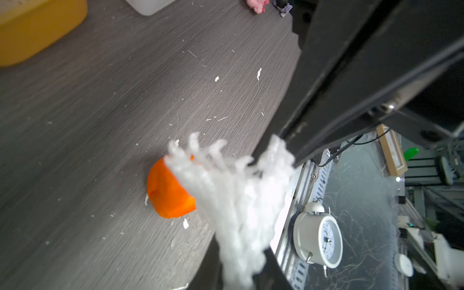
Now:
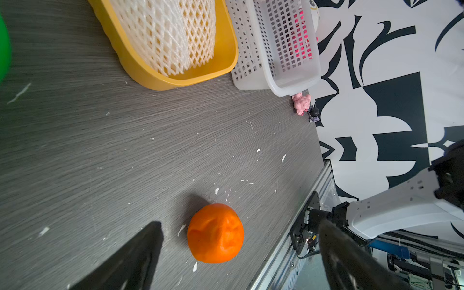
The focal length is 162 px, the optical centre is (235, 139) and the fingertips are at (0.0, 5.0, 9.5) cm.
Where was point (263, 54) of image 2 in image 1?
out of view
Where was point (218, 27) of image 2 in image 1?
out of view
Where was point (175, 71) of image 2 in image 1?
out of view
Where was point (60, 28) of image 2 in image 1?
out of view
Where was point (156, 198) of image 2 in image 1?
[93, 180]
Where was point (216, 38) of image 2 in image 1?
out of view
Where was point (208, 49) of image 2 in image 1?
out of view
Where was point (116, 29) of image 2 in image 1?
out of view
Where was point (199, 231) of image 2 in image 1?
[154, 191]
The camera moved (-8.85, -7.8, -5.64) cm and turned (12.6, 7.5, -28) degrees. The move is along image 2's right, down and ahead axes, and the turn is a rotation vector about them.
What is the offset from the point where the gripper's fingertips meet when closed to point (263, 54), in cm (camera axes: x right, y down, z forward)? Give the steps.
Match in image 1: out of view, so can't triangulate
Estimated depth ≈ 23.0 cm
Right of the camera ≈ 3.9 cm
Down from the camera ≈ -11.2 cm
From the fingertips = (right, down, depth) − fingertips = (3.9, -11.2, 23.0) − (0.0, 5.0, 9.5) = (3.9, -16.2, 13.5) cm
Is that point where the fingertips would close? no
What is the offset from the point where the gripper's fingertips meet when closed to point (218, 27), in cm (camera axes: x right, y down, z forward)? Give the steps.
Match in image 1: out of view, so can't triangulate
Estimated depth ≈ 24.6 cm
Right of the camera ≈ -2.7 cm
Down from the camera ≈ -15.9 cm
From the fingertips = (right, down, depth) − fingertips = (-2.7, -15.9, 24.6) − (0.0, 5.0, 9.5) = (-2.7, -20.9, 15.1) cm
Is that point where the fingertips would close? no
